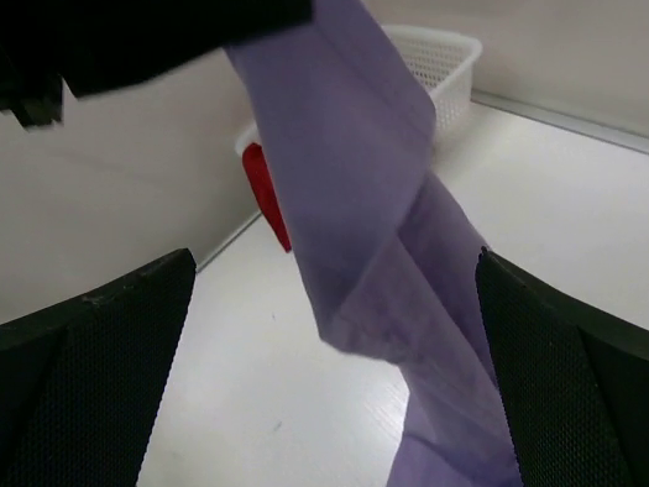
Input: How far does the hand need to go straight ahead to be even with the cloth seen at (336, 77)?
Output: Something like 2.8 in.
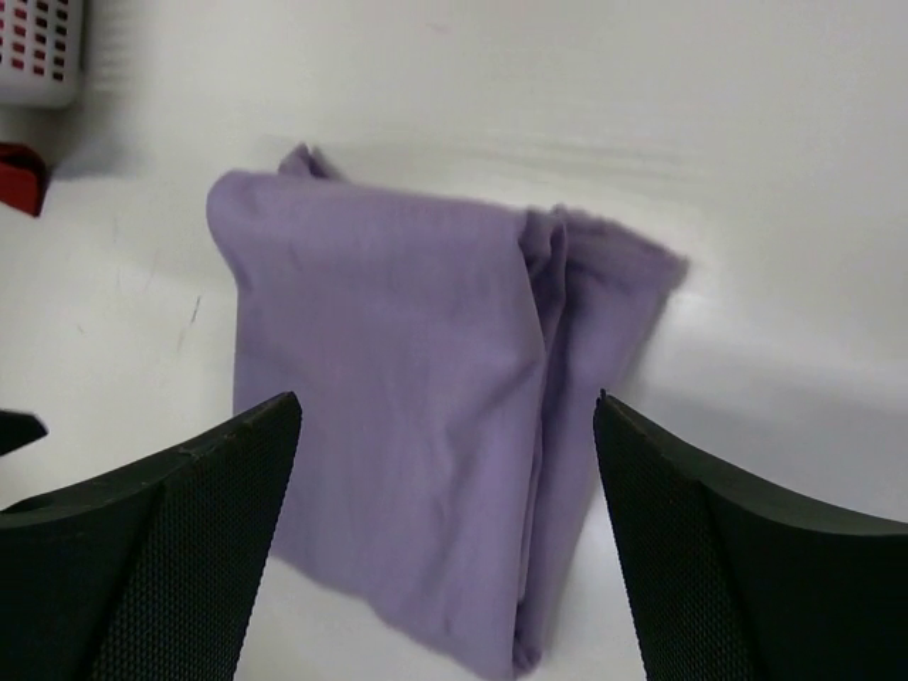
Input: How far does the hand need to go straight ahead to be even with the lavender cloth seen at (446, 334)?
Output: Something like 2.9 in.
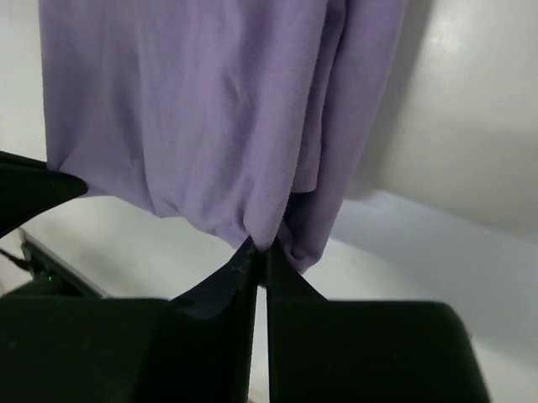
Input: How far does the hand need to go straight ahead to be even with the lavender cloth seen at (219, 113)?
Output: Something like 1.6 in.
